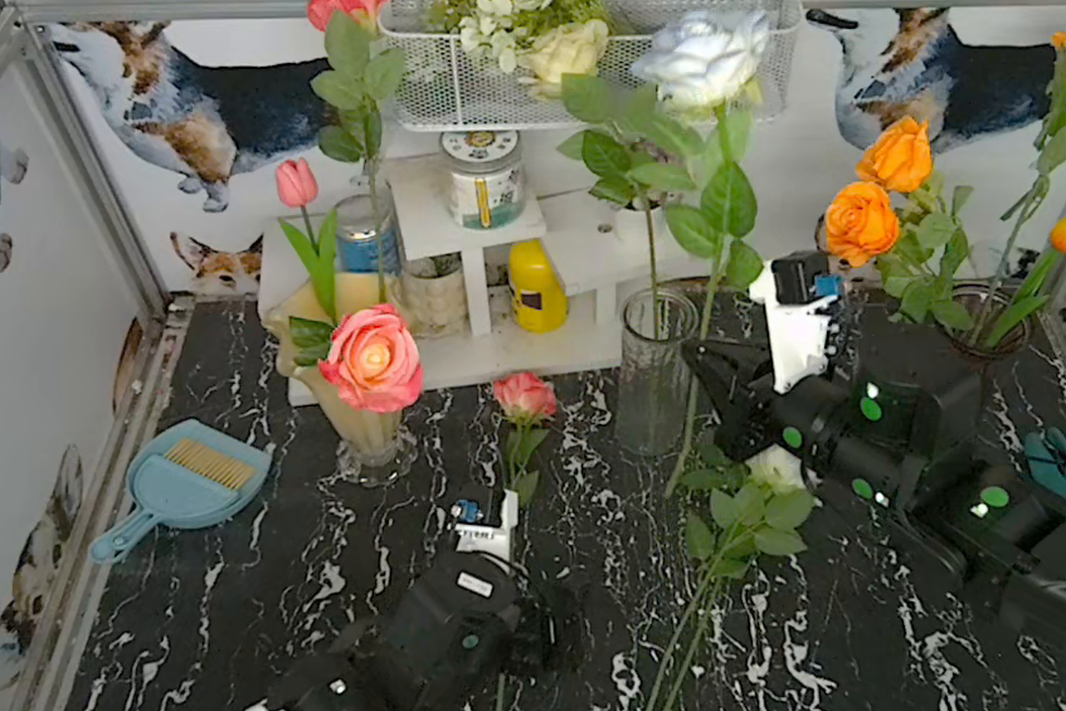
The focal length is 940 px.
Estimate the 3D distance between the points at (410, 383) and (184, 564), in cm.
45.1
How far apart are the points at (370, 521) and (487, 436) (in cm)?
16.7
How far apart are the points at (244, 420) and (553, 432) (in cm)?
36.8
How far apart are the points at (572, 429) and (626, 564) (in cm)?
18.7
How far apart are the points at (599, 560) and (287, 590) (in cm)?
32.6
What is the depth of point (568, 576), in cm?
98.0
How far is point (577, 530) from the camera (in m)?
1.012
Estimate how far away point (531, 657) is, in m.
0.715
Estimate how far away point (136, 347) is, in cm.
124.8
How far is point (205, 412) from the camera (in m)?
1.126
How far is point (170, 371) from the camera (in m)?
1.180
